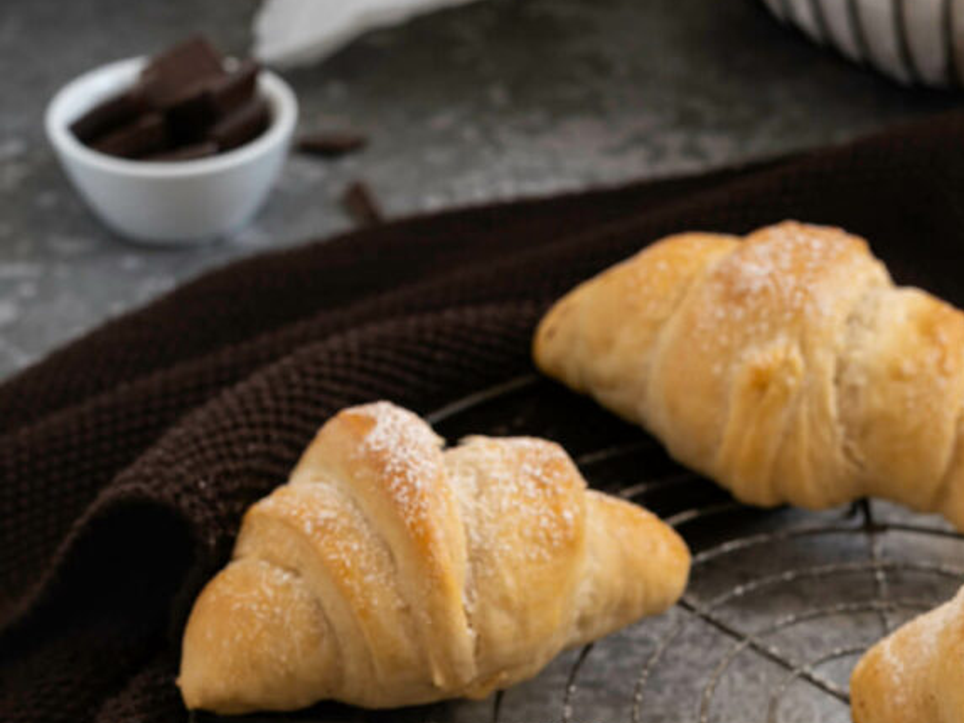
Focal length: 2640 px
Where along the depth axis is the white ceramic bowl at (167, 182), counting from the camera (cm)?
Approximately 73.6cm
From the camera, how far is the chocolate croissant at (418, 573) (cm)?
Approximately 55.7cm
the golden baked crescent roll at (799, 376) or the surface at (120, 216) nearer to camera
The golden baked crescent roll at (799, 376)
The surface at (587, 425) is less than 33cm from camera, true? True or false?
False
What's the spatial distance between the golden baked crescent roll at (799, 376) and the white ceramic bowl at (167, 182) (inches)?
Approximately 8.7in
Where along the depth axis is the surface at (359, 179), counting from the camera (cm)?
Approximately 79.5cm
